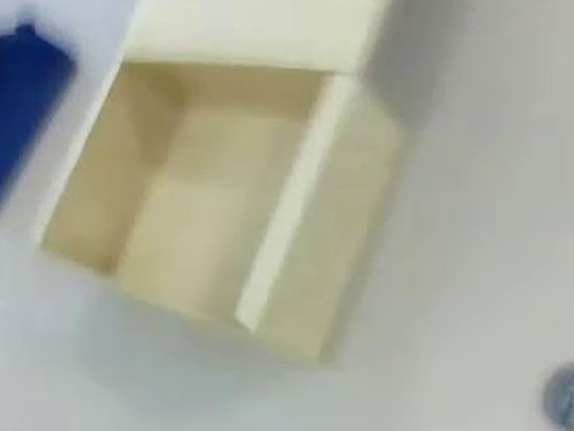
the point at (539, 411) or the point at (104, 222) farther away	point at (104, 222)
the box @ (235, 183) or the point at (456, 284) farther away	box @ (235, 183)
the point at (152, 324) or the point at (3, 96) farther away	point at (3, 96)
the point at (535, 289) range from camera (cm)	45.5
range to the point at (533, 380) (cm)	43.3
